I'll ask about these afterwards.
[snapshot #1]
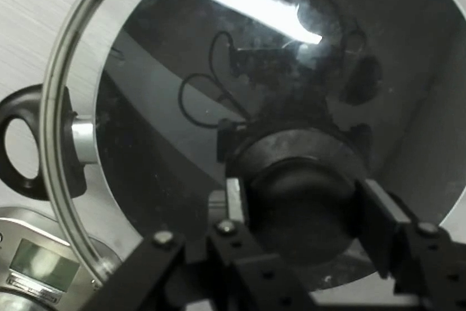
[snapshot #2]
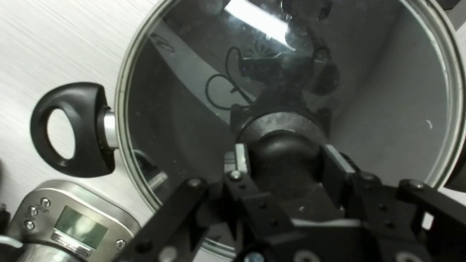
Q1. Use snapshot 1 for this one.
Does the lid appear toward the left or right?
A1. right

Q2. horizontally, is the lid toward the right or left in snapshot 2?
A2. right

